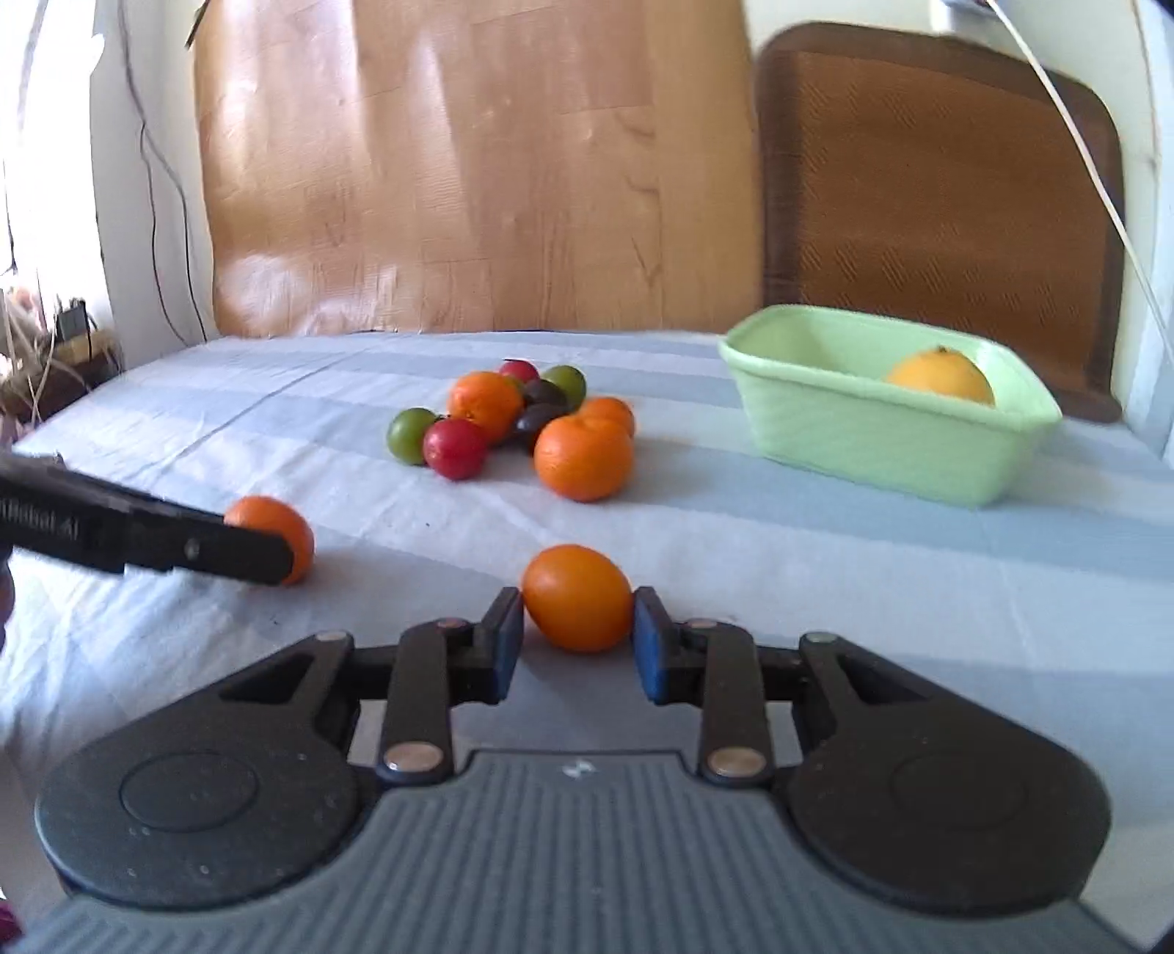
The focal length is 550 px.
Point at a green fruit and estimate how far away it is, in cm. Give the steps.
Pixel: (405, 435)
Edge pixels: (401, 461), (418, 407)
Apparent size = √((418 − 401)² + (461 − 407)²) = 57 px
Physical size ≈ 2.8 cm
Distance = focal length × physical size ÷ apparent size = 550 × 2.8 ÷ 57 = 27.0 cm
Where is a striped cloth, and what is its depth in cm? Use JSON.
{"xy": [1037, 604], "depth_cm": 14.9}
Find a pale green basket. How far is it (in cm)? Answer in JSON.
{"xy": [935, 461], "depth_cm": 20.2}
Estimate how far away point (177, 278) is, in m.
0.67
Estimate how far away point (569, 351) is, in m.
0.46
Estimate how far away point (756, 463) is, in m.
0.26
